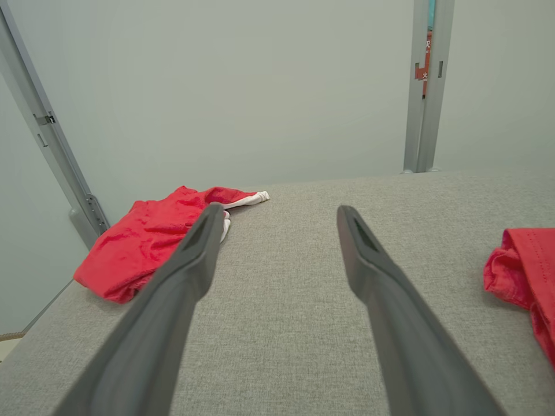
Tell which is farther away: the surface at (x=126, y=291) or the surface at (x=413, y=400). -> the surface at (x=126, y=291)
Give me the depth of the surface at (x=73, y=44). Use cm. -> 68.0 centimetres
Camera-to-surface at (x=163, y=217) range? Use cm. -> 34.2 centimetres
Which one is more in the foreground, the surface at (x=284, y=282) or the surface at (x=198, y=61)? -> the surface at (x=284, y=282)
